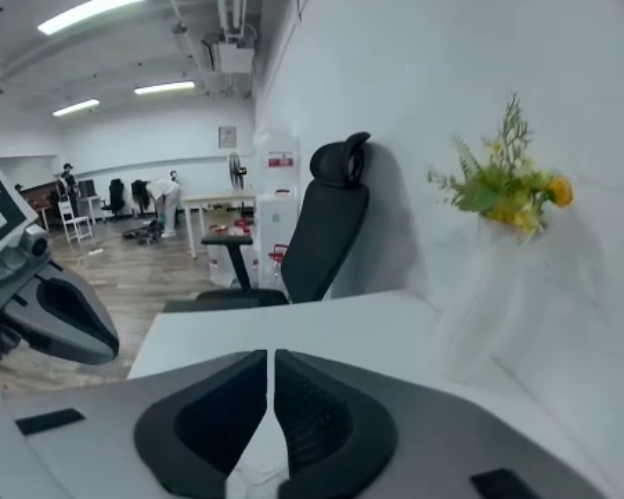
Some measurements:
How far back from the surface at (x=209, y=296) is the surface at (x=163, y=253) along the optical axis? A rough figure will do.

Roughly 5 ft farther from the camera.

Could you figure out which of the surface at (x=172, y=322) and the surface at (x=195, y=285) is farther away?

It would be the surface at (x=195, y=285).

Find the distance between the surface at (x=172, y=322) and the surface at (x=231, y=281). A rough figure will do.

Estimated: 6 ft.

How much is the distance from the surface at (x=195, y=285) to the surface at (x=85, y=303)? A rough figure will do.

roughly 7 ft

